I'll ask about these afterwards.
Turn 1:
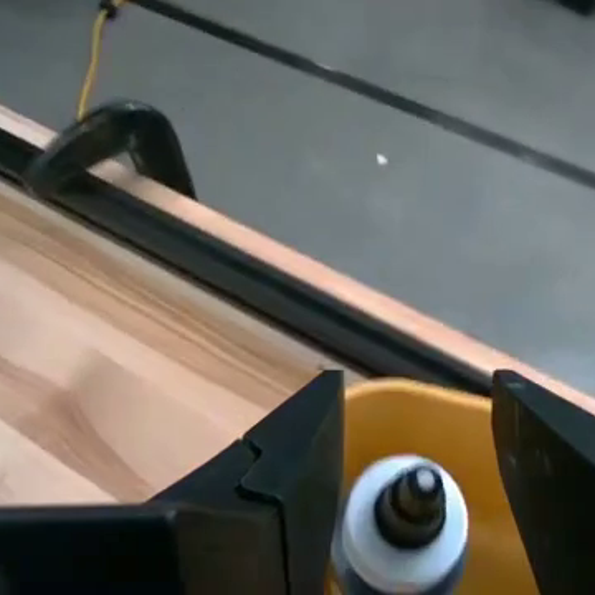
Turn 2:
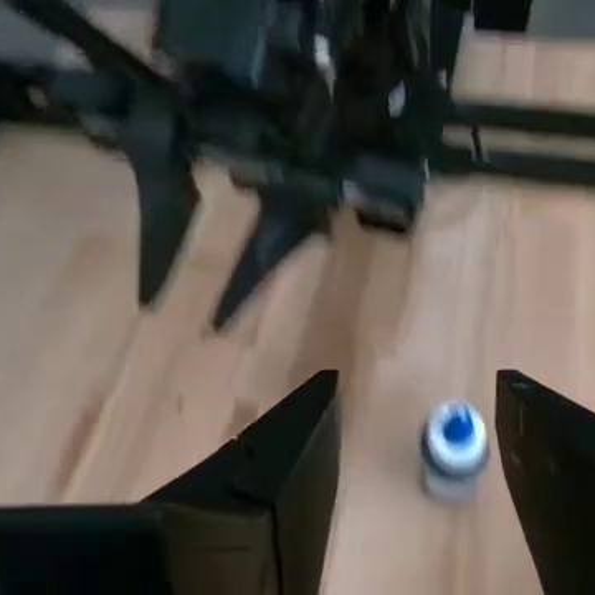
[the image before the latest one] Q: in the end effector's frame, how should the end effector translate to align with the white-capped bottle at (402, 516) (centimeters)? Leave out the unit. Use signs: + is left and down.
0.5, 2.0

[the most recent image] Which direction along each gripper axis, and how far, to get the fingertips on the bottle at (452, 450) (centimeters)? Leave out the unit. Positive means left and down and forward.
-2.6, 9.4, 10.8

